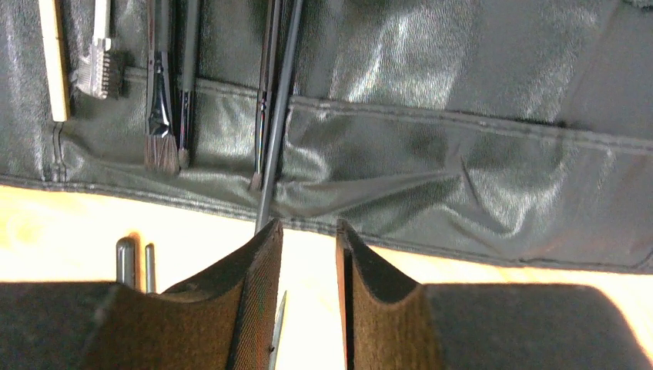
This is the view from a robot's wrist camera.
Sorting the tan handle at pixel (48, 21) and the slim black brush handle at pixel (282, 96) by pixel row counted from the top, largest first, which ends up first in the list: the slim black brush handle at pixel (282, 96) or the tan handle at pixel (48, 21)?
the slim black brush handle

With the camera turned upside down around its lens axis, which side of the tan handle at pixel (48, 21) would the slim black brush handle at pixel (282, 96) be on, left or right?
left

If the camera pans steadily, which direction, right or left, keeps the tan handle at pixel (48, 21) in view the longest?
left

